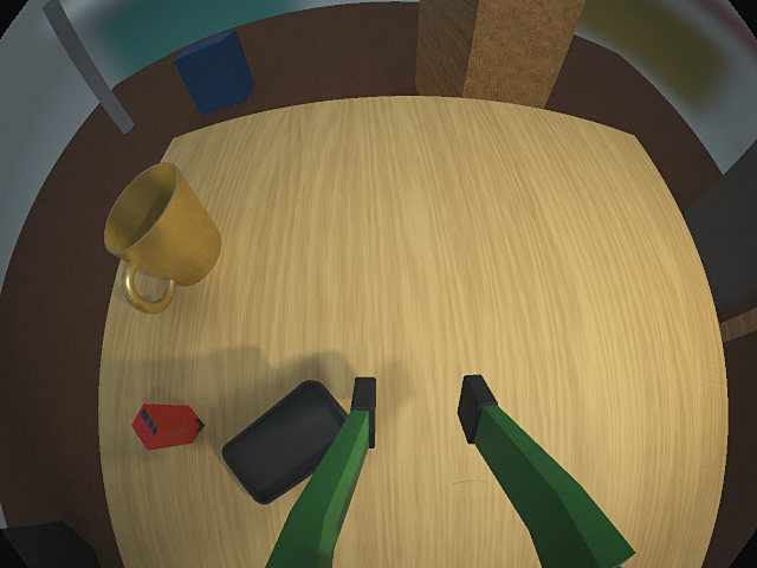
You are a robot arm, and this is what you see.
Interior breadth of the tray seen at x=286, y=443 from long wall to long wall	4.7 cm
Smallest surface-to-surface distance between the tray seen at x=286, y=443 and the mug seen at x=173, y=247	10.8 cm
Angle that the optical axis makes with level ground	69 deg
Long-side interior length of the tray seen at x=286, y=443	8.9 cm
